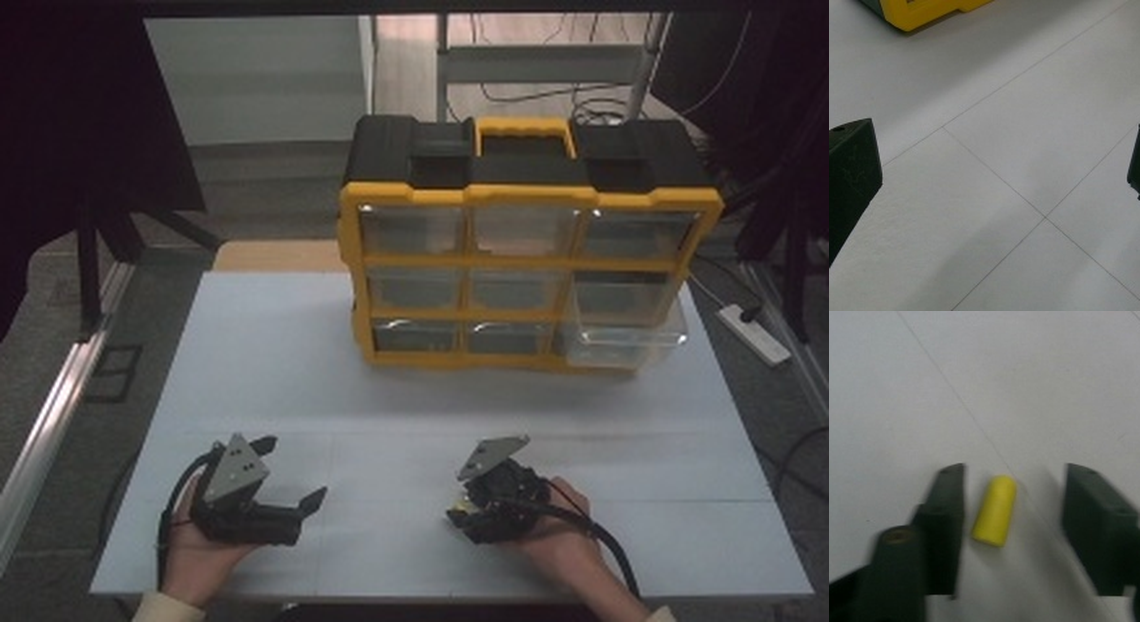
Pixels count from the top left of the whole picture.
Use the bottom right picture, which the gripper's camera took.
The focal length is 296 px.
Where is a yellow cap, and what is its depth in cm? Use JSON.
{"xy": [995, 511], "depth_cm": 10.0}
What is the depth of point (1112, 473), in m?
0.116
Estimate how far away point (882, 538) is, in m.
0.066
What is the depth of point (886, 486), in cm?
11.5
